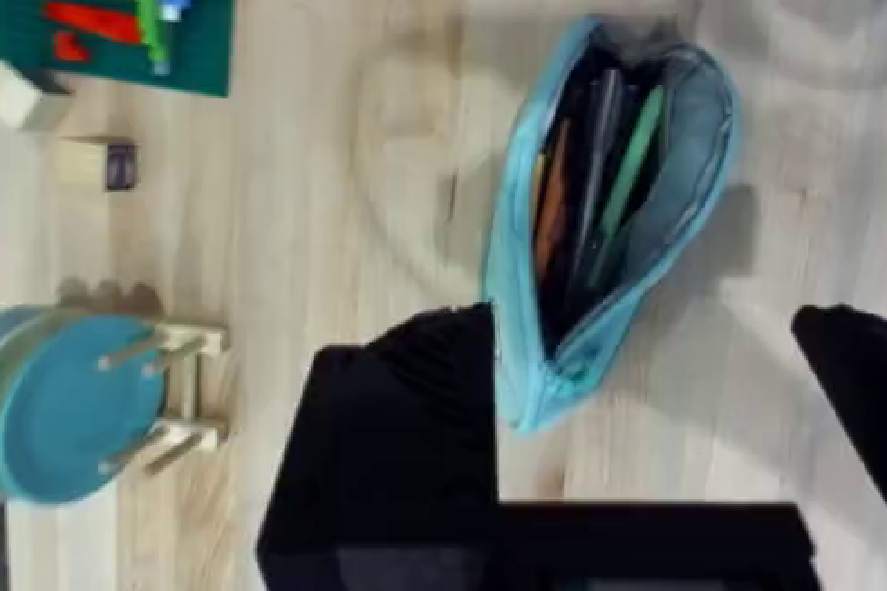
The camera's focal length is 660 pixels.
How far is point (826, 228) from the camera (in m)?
0.393
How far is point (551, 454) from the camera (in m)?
0.437
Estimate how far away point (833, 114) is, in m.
0.381
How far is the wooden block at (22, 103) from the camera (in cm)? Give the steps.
Real span ~ 3.5 cm
Endpoints: (16, 129), (31, 73)
Apparent span = sqrt((31 - 16)**2 + (129 - 73)**2) = 58 px
Distance = focal length * real span / apparent span = 660 * 3.5 / 58 = 39.8 cm
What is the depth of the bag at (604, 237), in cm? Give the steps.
Real span ~ 8.9 cm
Endpoints: (501, 181), (666, 271)
Apparent span = sqrt((666 - 501)**2 + (271 - 181)**2) = 188 px
Distance = focal length * real span / apparent span = 660 * 8.9 / 188 = 31.2 cm
